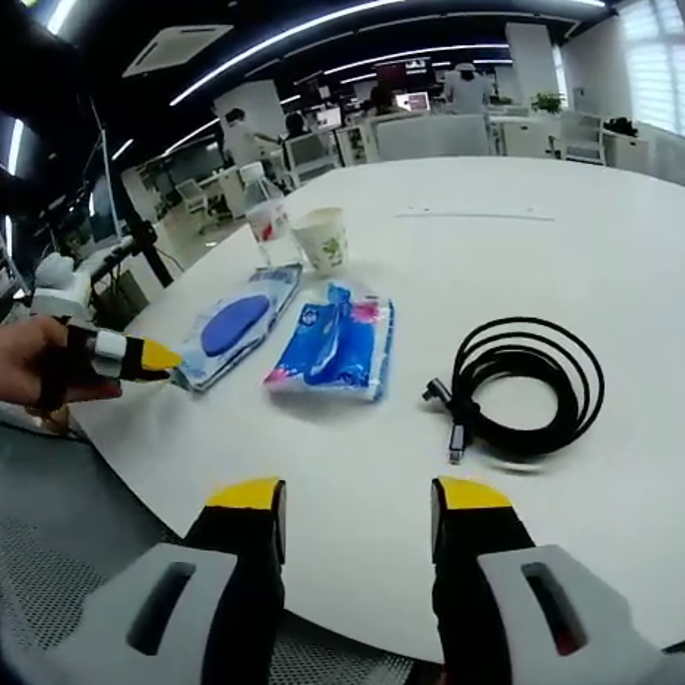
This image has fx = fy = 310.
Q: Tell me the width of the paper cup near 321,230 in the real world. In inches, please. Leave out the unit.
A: 2.3
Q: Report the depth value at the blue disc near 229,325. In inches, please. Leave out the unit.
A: 14.6
